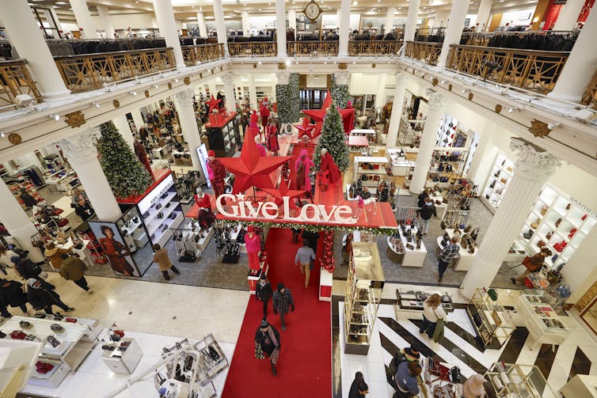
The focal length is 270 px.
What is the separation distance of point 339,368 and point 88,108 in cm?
852

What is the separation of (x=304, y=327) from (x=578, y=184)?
8474mm

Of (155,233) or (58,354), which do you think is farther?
(155,233)

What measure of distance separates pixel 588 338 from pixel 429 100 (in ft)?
28.0

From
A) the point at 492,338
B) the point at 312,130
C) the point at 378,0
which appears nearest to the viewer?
the point at 492,338

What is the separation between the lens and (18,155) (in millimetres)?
5262

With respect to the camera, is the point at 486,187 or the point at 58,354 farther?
the point at 486,187

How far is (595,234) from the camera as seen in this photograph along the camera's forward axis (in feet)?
22.4

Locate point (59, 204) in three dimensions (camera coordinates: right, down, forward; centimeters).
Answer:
(-1086, 25, 1230)

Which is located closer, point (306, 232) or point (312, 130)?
point (306, 232)

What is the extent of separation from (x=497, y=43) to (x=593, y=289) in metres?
6.88

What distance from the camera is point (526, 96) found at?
5.27m

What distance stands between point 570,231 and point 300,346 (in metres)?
8.46

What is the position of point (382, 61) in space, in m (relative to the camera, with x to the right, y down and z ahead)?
(4.54, -7.49, 14.70)

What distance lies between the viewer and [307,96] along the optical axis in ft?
83.1

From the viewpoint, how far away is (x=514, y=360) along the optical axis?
20.9 ft

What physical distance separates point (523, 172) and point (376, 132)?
1465 cm

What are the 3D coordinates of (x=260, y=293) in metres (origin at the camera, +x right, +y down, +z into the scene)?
(-0.94, 2.30, 6.61)

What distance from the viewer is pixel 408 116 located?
68.3ft

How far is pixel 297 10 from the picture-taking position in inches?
1155

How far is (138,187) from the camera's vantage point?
875cm

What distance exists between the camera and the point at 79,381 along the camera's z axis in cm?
594

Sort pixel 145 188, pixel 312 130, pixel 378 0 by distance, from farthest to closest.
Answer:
1. pixel 378 0
2. pixel 312 130
3. pixel 145 188
